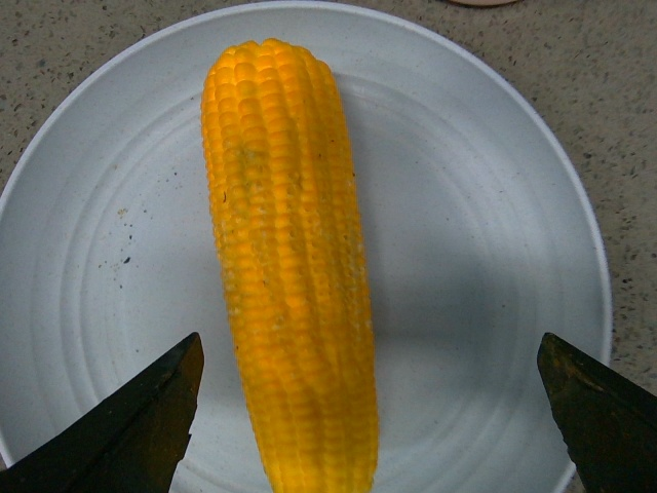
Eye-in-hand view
How far off is the spot at pixel (423, 312) from whoever took this picture? A rough figure will do. Tell me briefly.

165 millimeters from the camera.

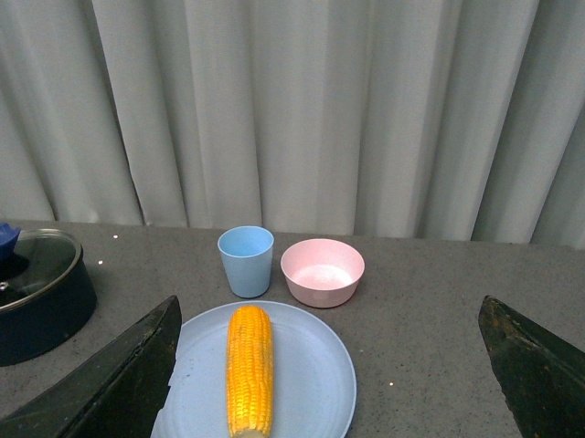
How far off is the corn at (249, 368) from whoever took this picture? A rough figure will do. Tell me briefly.

368 millimeters from the camera.

